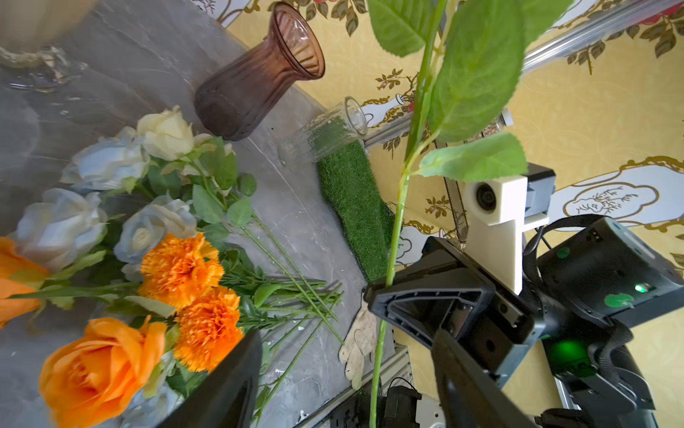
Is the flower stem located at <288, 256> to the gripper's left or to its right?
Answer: Pretty sure it's left.
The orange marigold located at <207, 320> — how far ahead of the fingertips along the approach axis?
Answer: Approximately 9.8 centimetres.
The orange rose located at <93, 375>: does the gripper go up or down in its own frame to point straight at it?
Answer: In the gripper frame, the vertical direction toward the orange rose located at <93, 375> is down.
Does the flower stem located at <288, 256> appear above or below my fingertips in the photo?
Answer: In the photo, the flower stem located at <288, 256> is above the fingertips.
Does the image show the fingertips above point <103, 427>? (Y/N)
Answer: Y.
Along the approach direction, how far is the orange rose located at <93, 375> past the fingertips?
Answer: Around 3.6 centimetres forward.
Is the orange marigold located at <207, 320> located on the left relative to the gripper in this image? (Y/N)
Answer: Y
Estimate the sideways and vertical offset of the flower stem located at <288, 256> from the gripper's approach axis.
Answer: In the gripper frame, pointing the fingers straight at the flower stem located at <288, 256> calls for a shift of 10.8 centimetres left and 20.4 centimetres down.
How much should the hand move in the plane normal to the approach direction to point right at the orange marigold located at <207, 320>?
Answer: It's 13.2 centimetres left and 10.7 centimetres down in the gripper's frame.
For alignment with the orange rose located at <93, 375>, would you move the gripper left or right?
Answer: Left, no doubt.
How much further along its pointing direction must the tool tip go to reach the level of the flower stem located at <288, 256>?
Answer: Something like 31.7 centimetres.
